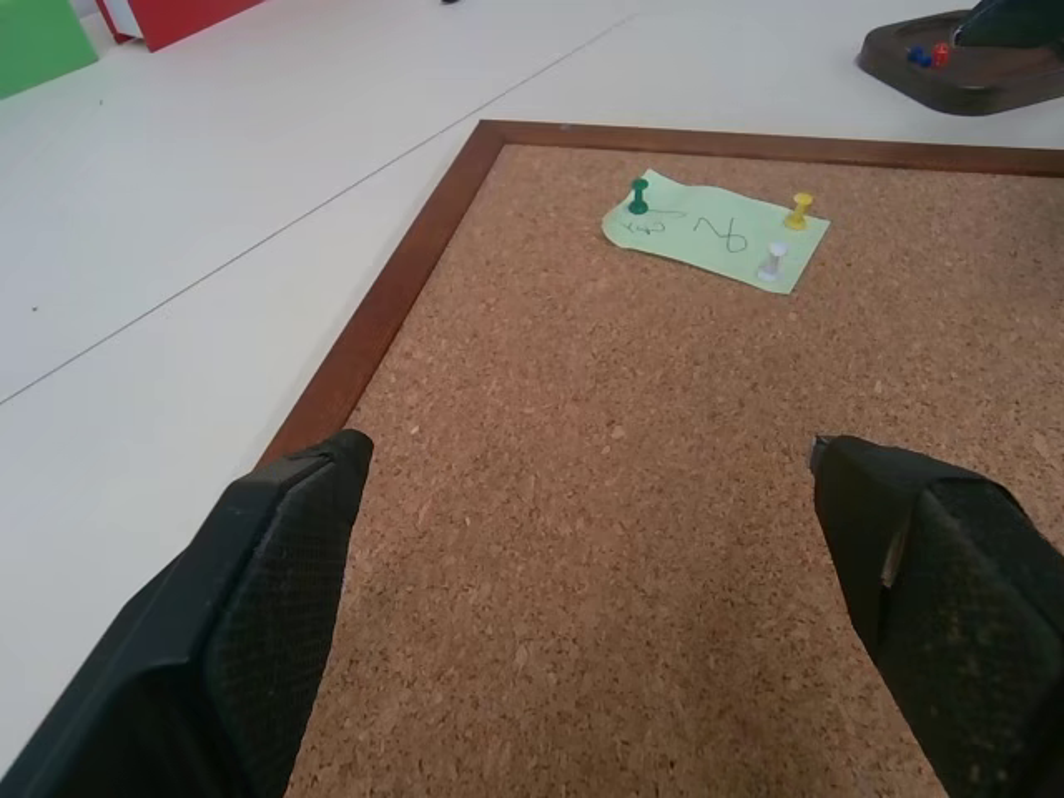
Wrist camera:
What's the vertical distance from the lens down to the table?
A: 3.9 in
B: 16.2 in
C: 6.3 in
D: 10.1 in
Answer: C: 6.3 in
